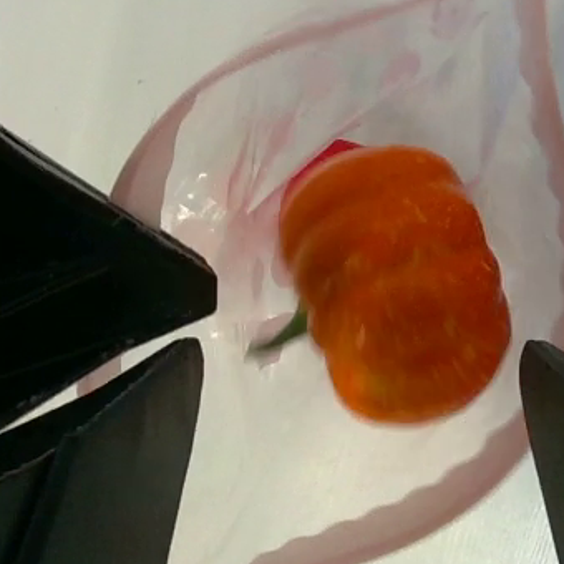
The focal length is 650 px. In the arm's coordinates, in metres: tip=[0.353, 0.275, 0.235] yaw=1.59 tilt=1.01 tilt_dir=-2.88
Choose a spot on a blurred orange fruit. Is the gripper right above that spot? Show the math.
Blurred orange fruit: at (397, 281)
Going straight down, the gripper lands at: (507, 340)
Offset right in the picture ≈ 0.004 m
Offset up in the picture ≈ 0.018 m
Picture right, in the arm's axes = (cos(yaw), sin(yaw)) = (cos(1.59), sin(1.59)) = (-0.019, 1.000)
Picture up, in the arm's axes = (-sin(yaw), cos(yaw)) = (-1.000, -0.019)
Move = offset right × picture right + offset up × picture up = 0.004 × (-0.019, 1.000) + 0.018 × (-1.000, -0.019) = (-0.018, 0.004) m
Goal = tip + move = (0.353, 0.275) + (-0.018, 0.004) = (0.335, 0.279) m
Length of the move = √((-0.018)² + 0.004²) = 0.018 m
Lined up (within 0.02 m)? 0.018 < 0.02, so yes
